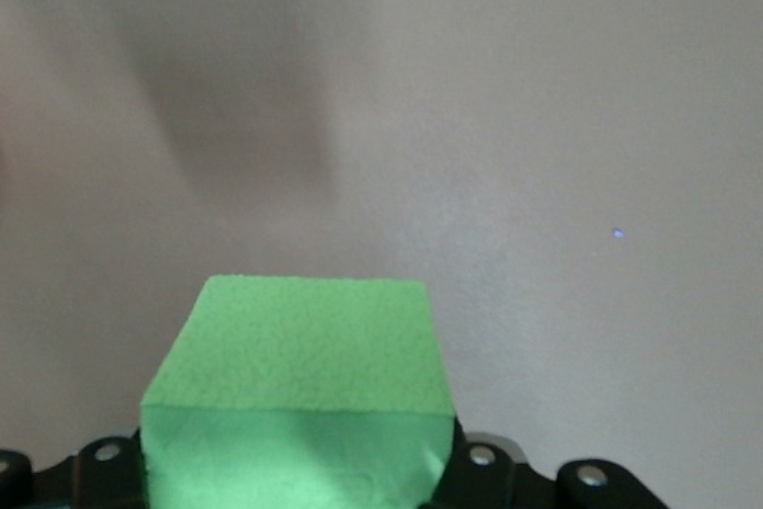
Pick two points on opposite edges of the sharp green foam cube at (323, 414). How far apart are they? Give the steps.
Real span ~ 6.0 cm
Opposite edges: (142, 414), (454, 414)
Span in the image = 454 - 142 = 312 px
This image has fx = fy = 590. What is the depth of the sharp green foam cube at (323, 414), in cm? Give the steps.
Depth = focal length * real span / span in the image = 590 * 6.0 / 312 = 11.3 cm
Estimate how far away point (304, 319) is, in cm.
14.0
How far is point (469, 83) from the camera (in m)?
0.261
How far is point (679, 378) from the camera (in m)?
0.313
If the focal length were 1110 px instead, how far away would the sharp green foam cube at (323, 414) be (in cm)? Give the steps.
Depth = focal length * real span / span in the image = 1110 * 6.0 / 312 = 21.3 cm
